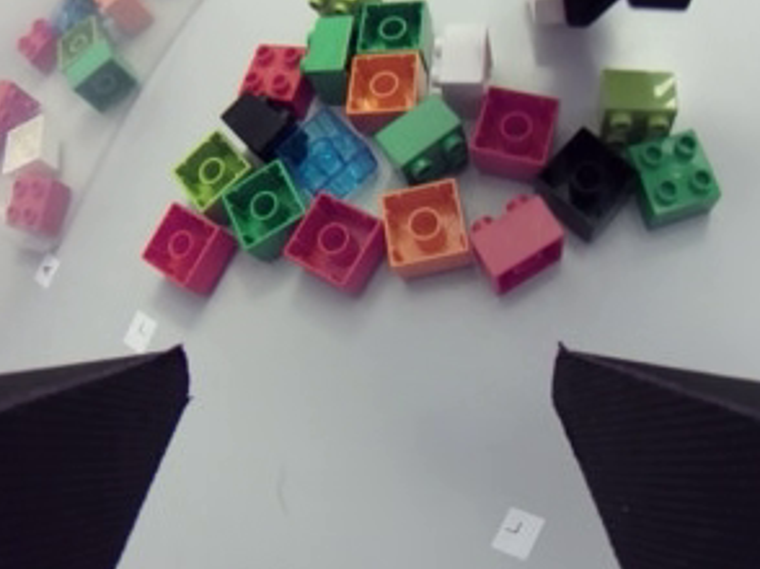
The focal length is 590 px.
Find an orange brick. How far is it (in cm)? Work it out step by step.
Position in the image: (425, 218)
Edges: (387, 238), (463, 221)
Apparent span = √((463 − 387)² + (238 − 221)²) = 78 px
Real span ≈ 3.2 cm
Distance from the camera = focal length × real span ÷ apparent span = 590 × 3.2 ÷ 78 = 24.2 cm
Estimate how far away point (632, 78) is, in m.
0.218
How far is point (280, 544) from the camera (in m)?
0.220
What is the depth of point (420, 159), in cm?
23.4
